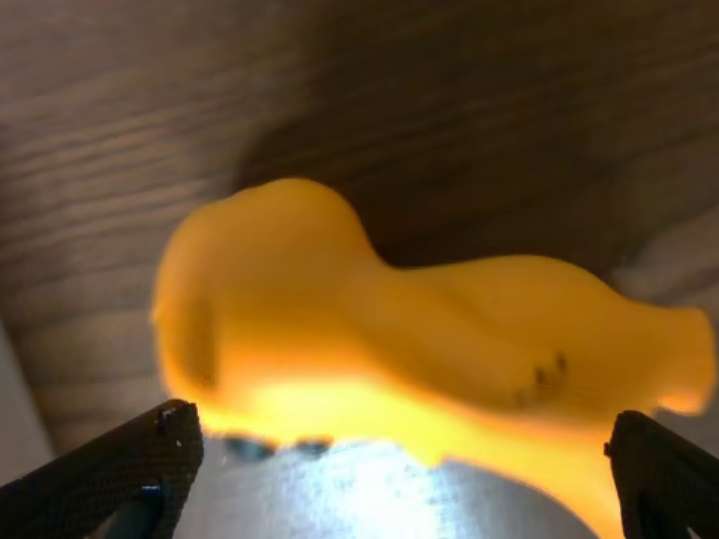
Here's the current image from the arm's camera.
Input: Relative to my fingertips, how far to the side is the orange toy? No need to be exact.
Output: left: 2 centimeters
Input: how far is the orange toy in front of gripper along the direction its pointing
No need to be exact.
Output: 3 centimeters
